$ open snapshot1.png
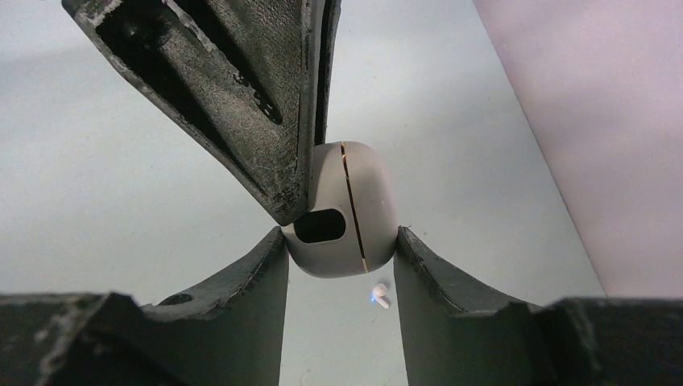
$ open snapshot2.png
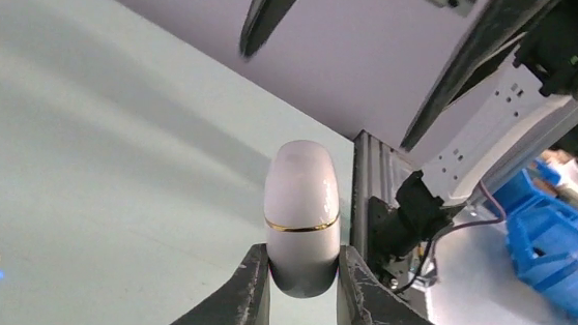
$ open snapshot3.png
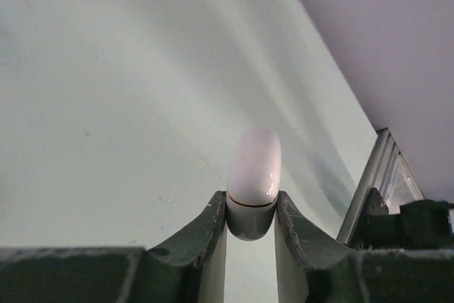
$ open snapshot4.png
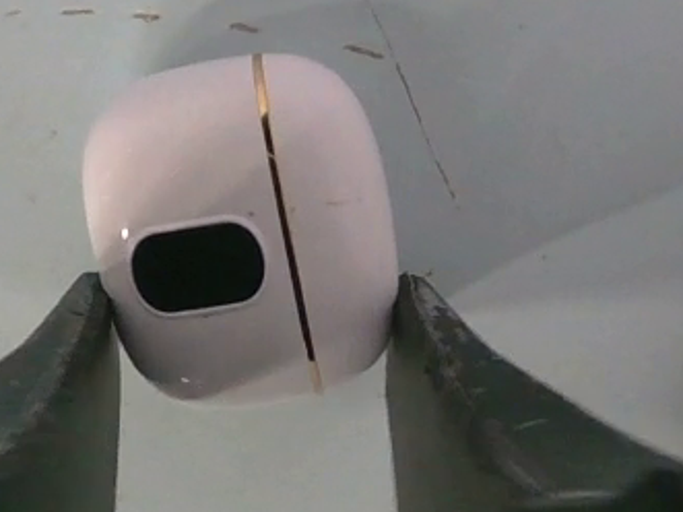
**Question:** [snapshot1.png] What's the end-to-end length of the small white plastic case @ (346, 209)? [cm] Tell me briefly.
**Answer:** The longest visible dimension of the small white plastic case @ (346, 209) is 5.1 cm.

